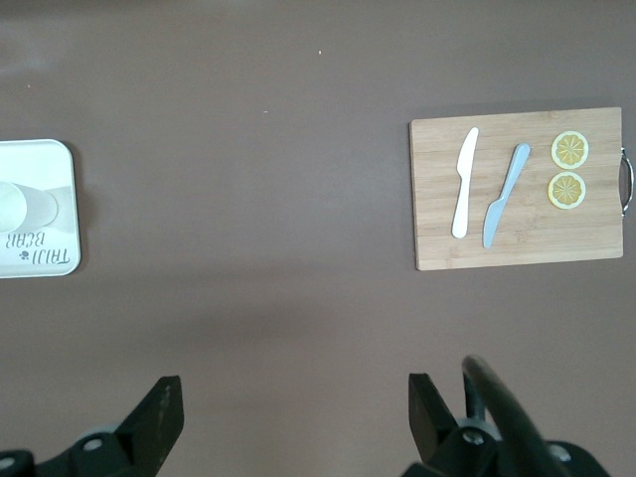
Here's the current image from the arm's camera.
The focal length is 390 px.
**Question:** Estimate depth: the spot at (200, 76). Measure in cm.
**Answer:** 61.0cm

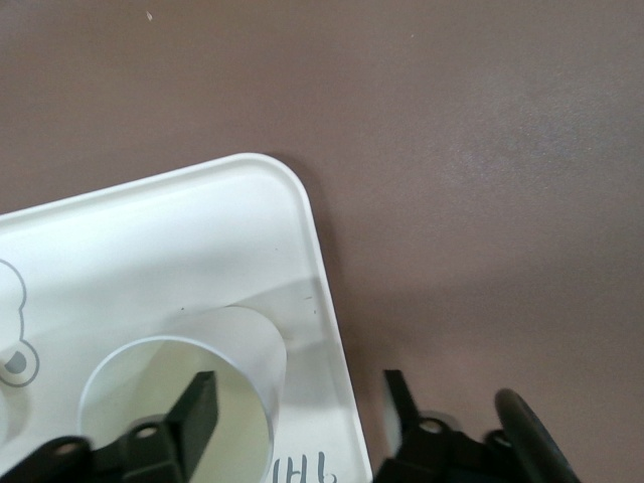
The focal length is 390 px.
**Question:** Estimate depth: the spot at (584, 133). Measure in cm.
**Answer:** 20.0cm

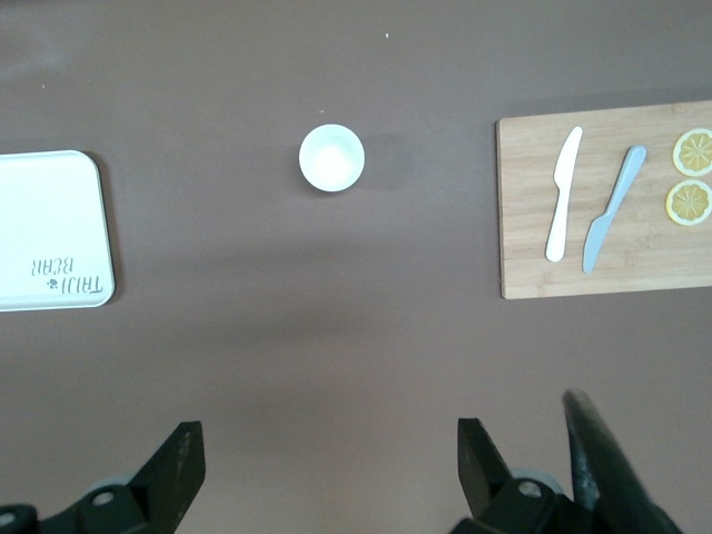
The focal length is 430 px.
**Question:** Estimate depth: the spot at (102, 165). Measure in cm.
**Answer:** 59.4cm

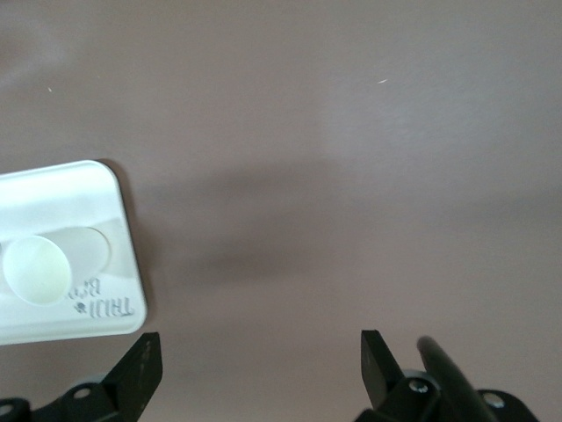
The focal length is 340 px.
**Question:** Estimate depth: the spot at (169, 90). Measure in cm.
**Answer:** 37.9cm

